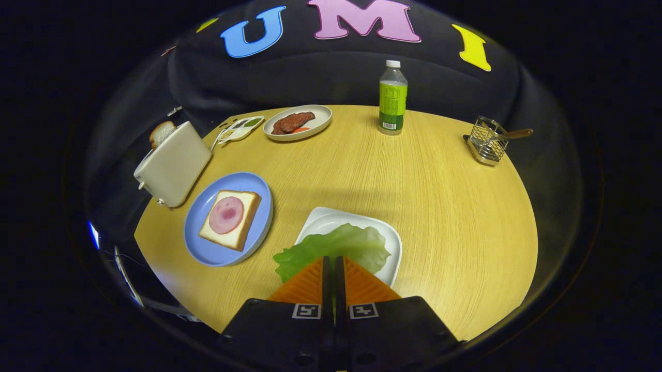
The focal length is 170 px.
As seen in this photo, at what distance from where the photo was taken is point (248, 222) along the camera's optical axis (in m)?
0.243

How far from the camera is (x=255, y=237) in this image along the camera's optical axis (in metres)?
0.235

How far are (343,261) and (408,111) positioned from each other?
56.5 cm

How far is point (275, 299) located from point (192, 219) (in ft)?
0.962

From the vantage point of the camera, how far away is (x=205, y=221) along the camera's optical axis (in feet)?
0.759

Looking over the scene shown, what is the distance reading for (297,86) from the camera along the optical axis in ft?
1.716

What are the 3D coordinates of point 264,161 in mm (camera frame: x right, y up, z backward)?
(-169, 86, -372)

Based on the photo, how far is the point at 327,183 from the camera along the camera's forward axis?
1.006 feet

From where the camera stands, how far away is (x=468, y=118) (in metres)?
0.475

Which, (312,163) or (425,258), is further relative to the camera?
(312,163)

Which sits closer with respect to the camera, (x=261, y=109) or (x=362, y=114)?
(x=362, y=114)

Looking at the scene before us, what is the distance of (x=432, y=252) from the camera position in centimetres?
20.0

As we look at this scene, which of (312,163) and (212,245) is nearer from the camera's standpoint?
(212,245)

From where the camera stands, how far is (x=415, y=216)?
0.793ft

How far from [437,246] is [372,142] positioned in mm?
289

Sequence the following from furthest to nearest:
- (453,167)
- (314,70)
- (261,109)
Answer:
(261,109), (314,70), (453,167)

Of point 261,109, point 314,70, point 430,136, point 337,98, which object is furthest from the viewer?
point 261,109

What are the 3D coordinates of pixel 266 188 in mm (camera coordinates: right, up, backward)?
(-118, 9, -275)

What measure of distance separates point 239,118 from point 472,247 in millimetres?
920

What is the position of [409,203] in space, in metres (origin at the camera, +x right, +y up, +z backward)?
(0.121, -0.019, -0.258)

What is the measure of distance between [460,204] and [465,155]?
0.588 ft

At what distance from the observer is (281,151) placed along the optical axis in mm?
389

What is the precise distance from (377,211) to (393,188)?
2.35 inches
